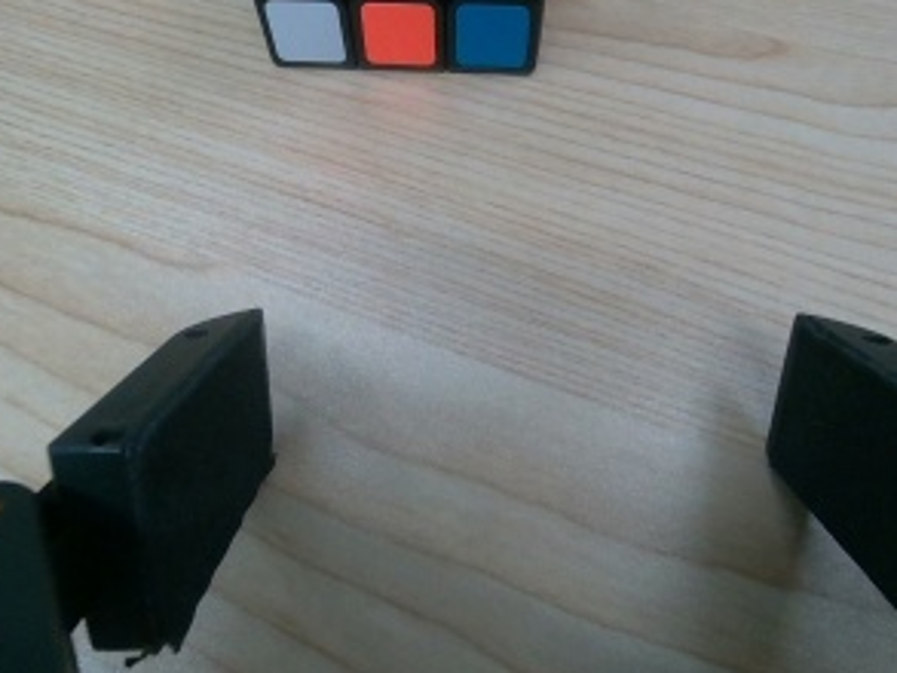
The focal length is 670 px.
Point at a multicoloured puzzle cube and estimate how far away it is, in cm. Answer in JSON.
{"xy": [436, 13], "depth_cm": 12.6}
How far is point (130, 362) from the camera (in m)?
0.109
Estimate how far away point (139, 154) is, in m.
0.130
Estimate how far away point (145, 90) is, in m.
0.138
